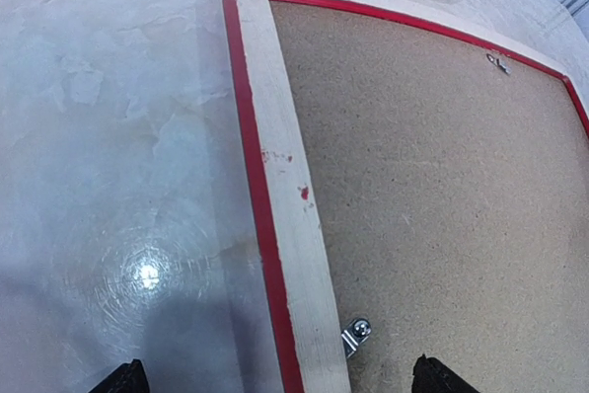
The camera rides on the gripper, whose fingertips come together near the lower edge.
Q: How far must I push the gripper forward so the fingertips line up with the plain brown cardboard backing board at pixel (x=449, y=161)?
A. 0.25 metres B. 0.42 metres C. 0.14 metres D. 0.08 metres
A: D. 0.08 metres
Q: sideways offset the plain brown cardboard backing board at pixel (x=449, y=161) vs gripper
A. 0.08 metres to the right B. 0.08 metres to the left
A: A. 0.08 metres to the right
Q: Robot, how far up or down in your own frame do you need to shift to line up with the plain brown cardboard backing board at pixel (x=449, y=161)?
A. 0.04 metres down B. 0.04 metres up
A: B. 0.04 metres up
